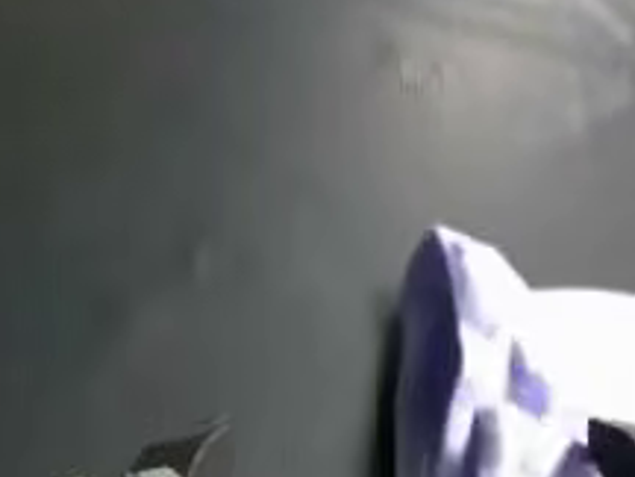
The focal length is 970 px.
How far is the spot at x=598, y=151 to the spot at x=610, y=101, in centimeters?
That's roughly 4.2 cm.
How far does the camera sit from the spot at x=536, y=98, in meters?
About 0.392 m.
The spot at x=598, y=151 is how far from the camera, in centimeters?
I'd say 37.1 cm.
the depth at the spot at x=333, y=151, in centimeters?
Roughly 33.8 cm from the viewpoint.
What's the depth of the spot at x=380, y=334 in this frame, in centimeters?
Somewhere near 27.7 cm.
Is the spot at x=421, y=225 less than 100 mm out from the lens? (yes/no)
no
